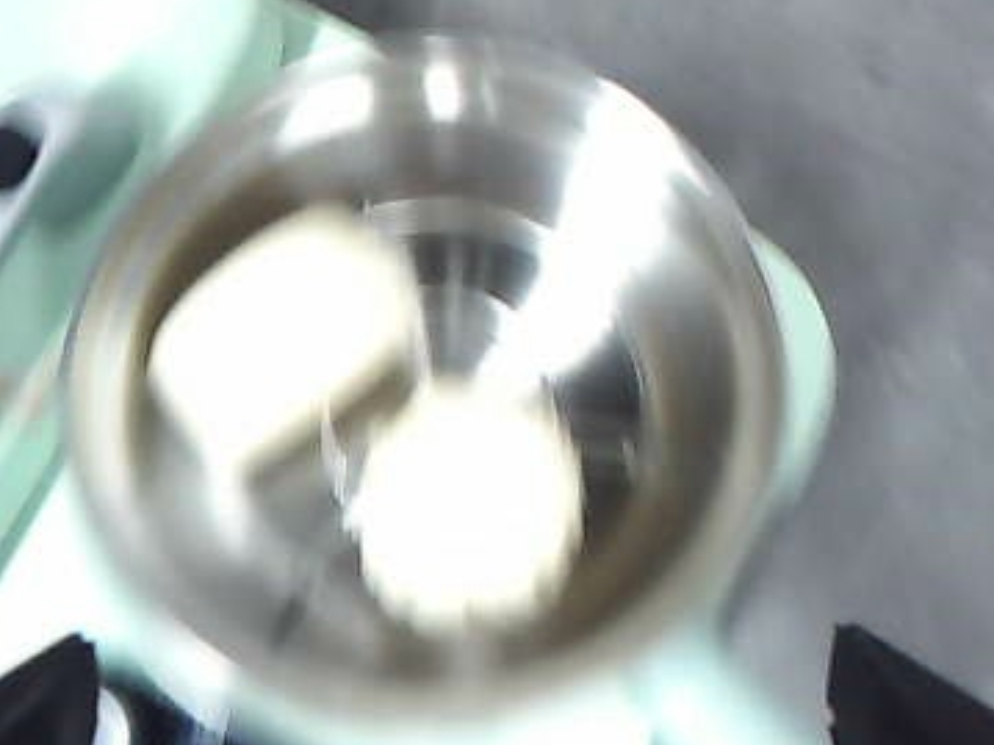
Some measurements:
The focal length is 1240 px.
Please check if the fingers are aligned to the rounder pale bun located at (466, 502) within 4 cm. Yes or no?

no

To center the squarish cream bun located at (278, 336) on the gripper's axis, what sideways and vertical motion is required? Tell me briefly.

Move 4.2 cm to the left and 2.2 cm down.

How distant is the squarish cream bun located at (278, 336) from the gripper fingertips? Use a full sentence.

Distance from the claw tips to the squarish cream bun located at (278, 336) is estimated at 16.7 cm.

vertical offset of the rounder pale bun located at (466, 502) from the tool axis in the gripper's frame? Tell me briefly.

Go 5.9 cm down.

